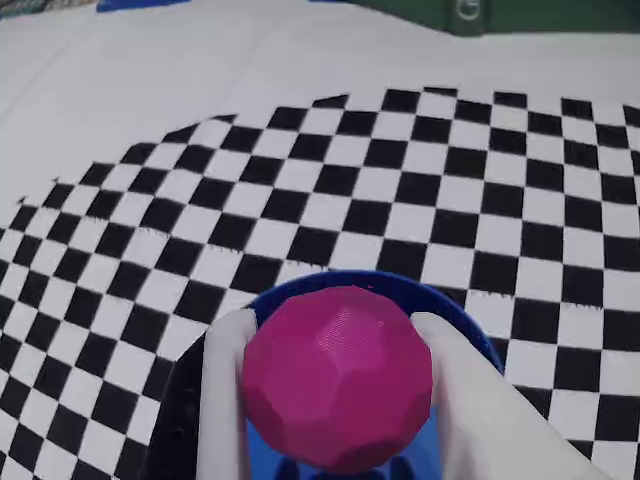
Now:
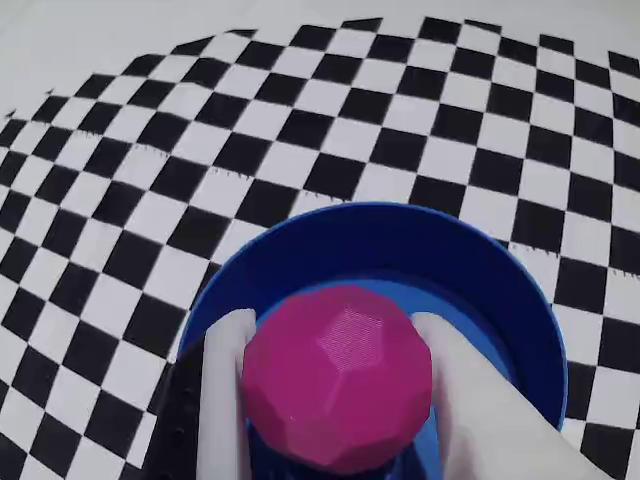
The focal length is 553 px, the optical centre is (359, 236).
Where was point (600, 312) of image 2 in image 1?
[555, 342]
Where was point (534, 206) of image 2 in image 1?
[489, 256]
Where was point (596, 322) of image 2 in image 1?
[551, 351]
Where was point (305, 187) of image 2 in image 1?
[288, 257]
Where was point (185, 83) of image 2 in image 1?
[177, 170]
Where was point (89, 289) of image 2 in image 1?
[109, 354]
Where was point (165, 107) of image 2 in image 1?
[162, 193]
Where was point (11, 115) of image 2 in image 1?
[22, 201]
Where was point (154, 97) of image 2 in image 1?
[151, 183]
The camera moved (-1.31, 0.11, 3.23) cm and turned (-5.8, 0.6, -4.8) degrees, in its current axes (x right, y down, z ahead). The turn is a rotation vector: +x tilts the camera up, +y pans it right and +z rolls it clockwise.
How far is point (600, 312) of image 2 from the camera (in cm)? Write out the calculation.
In image 1: (555, 342)
Lens distortion: too large to triangulate
Estimated depth ≈ 17.9 cm
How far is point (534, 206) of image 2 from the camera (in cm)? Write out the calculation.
In image 1: (489, 256)
Lens distortion: too large to triangulate
Estimated depth ≈ 20.2 cm
